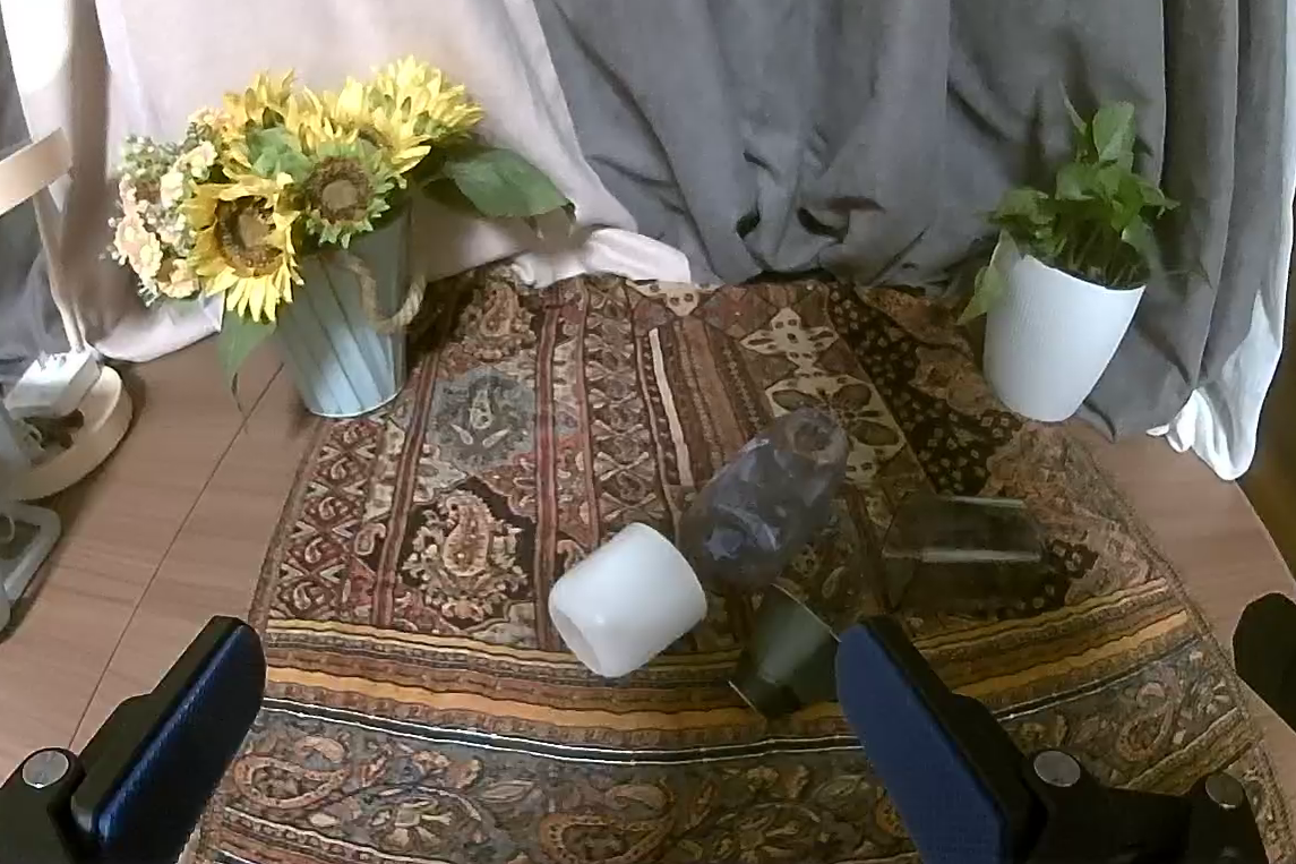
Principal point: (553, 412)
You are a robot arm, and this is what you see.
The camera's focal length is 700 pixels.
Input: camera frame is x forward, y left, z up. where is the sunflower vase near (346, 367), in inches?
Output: (20.9, 6.3, 1.6)
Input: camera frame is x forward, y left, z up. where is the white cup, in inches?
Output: (13.4, -1.5, -3.6)
